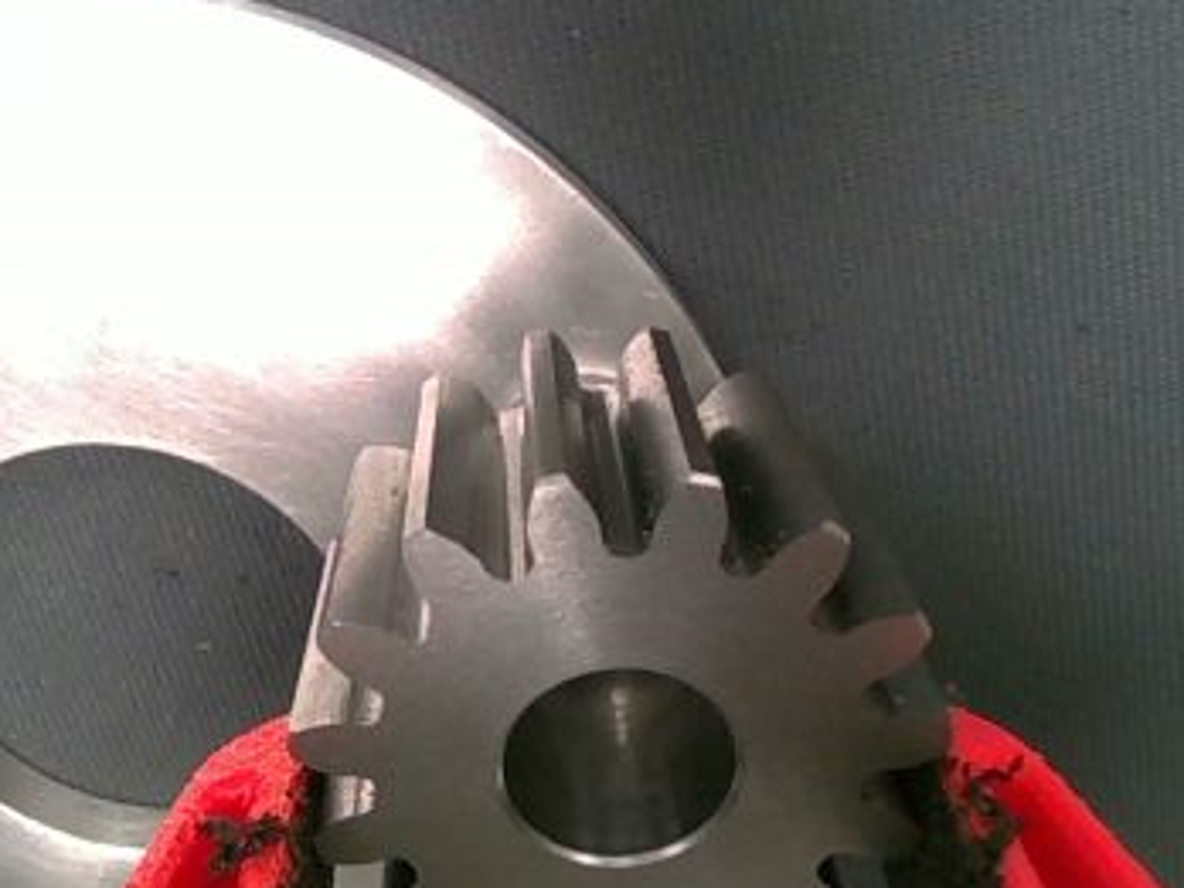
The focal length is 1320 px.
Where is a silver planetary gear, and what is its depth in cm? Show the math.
Position in the image: (610, 705)
Edge pixels: (336, 858), (838, 519)
Size in the image = sqrt((838 - 336)^2 + (858 - 519)^2) = 606 px
Actual size: about 3.8 cm
Distance from the camera = focal length * actual size / size in the image = 1320 * 3.8 / 606 = 8.3 cm
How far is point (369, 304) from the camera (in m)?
0.120
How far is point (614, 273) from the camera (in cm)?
11.9
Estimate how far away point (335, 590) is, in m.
0.080
